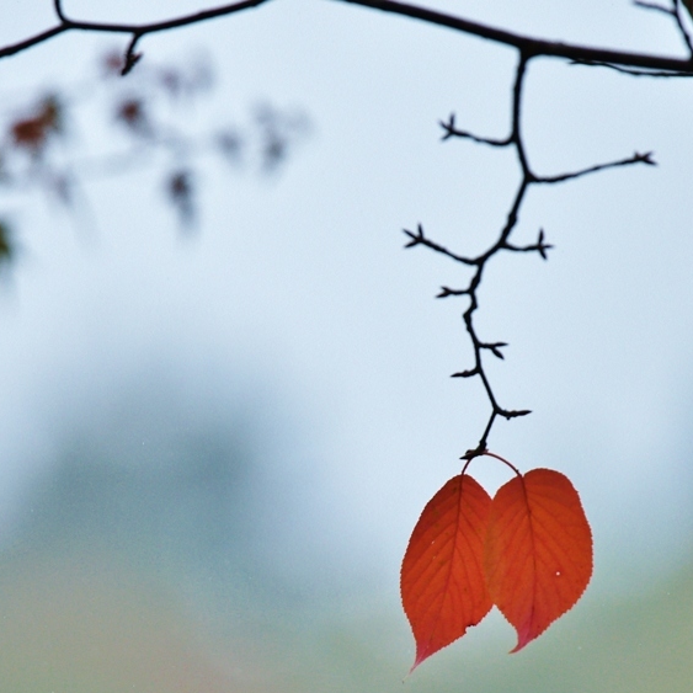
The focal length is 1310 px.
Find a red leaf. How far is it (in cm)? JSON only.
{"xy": [447, 566], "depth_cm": 52.7}
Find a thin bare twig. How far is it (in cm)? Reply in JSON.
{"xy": [502, 245], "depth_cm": 49.3}
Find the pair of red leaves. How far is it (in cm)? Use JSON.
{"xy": [495, 559], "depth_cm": 51.6}
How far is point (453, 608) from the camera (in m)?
0.527
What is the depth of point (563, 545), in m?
0.516
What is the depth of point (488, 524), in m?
0.521
